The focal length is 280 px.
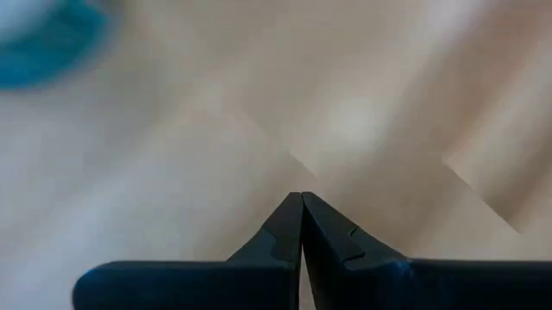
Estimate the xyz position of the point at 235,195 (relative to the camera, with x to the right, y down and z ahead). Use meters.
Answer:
(-0.018, 0.016, 0.121)

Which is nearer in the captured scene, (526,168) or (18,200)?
(18,200)

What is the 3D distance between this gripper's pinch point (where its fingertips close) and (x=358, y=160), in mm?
37

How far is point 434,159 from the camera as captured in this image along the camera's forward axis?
0.132 meters

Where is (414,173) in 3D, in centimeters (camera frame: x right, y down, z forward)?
(6.4, 0.7, 13.0)

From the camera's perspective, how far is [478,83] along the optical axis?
0.139m

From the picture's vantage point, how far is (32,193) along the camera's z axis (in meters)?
0.114

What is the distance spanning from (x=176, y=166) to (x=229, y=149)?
0.024m

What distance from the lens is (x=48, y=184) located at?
115 mm

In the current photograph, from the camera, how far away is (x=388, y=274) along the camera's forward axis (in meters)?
0.041

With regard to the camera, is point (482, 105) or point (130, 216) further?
point (482, 105)

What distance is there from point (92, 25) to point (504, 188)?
200mm

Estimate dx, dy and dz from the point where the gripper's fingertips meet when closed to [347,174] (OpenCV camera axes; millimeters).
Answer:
(21, -12, 17)

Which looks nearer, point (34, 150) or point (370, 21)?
point (34, 150)

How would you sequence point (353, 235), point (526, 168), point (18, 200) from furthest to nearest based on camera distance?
point (526, 168) → point (18, 200) → point (353, 235)

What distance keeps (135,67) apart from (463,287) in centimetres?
13.6

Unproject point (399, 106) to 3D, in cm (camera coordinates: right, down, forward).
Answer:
(5.8, -2.5, 13.3)

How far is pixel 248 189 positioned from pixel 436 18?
128mm

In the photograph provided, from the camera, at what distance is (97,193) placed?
0.116 metres

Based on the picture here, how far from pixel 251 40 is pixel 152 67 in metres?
0.047

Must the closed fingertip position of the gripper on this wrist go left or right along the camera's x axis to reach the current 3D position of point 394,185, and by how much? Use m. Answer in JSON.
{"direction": "right", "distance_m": 0.044}

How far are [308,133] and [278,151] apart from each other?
16 mm

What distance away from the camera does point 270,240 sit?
6.7 centimetres

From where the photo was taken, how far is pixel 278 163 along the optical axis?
0.409ft

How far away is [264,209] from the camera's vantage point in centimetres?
12.1

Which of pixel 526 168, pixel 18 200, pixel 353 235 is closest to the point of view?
pixel 353 235

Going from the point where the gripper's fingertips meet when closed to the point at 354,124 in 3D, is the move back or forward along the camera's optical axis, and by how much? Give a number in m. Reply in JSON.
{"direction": "forward", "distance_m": 0.020}
